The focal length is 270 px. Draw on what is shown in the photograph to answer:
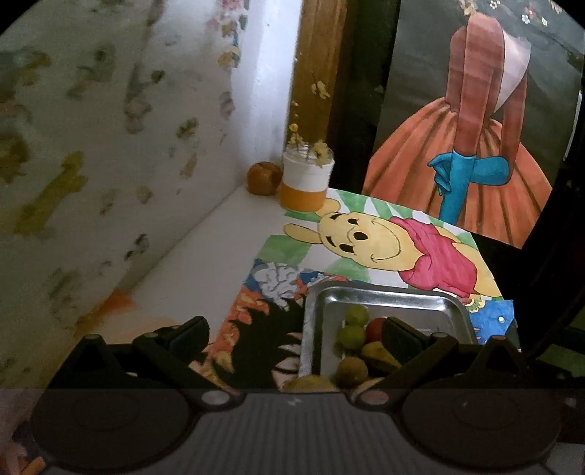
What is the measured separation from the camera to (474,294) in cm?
33.7

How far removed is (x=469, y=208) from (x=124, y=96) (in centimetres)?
83.3

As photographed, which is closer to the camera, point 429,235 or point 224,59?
point 224,59

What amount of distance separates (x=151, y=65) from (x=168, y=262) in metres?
0.240

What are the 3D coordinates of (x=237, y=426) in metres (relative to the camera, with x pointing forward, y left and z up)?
(0.049, 0.012, -0.037)

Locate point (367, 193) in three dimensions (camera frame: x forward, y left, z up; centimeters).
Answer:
(75.9, -21.2, 17.5)

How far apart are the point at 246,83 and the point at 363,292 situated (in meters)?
0.396

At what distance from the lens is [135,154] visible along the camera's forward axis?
0.211 metres

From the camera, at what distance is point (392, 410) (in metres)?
0.052

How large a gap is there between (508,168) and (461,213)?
211mm

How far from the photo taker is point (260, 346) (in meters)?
0.254

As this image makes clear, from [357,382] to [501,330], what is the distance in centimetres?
23.1

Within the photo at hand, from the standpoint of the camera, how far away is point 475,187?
0.635 m

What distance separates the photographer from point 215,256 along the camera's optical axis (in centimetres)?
35.2

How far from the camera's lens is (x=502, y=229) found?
67.5cm

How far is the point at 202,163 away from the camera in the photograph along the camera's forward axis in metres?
0.326

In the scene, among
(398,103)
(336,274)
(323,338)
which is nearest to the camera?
(323,338)

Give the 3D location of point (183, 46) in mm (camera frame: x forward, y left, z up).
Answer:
(207, 117, 219)

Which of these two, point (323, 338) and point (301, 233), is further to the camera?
point (301, 233)

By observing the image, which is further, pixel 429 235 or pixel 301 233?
pixel 429 235

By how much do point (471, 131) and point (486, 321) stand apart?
0.536 meters

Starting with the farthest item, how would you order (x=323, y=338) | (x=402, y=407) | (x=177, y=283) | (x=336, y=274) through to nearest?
(x=336, y=274)
(x=177, y=283)
(x=323, y=338)
(x=402, y=407)

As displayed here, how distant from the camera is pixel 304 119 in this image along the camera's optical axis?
0.467 metres
